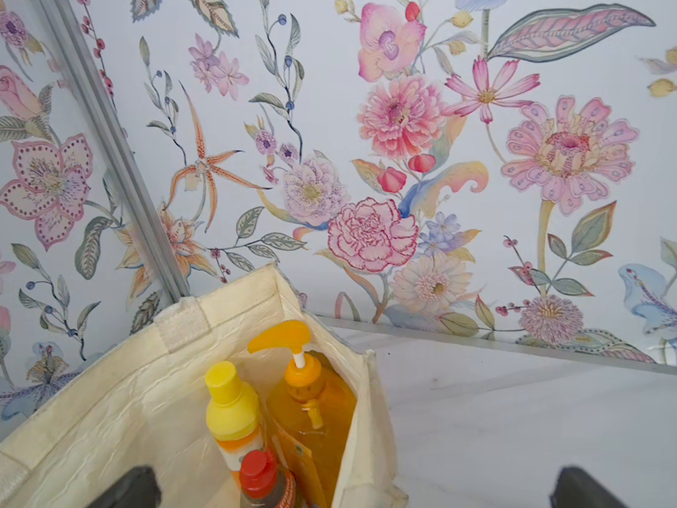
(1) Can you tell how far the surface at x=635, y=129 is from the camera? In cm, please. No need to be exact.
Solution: It's roughly 47 cm from the lens.
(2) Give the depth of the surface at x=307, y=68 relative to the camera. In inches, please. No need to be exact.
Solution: It's 22 in away.
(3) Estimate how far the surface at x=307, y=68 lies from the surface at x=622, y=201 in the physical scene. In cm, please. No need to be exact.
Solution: About 45 cm.
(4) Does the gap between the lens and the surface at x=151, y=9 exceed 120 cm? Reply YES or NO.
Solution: NO.
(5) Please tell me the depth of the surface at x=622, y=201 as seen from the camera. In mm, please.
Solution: Estimated at 518 mm.
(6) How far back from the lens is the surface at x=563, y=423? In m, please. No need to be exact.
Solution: It's about 0.53 m away.
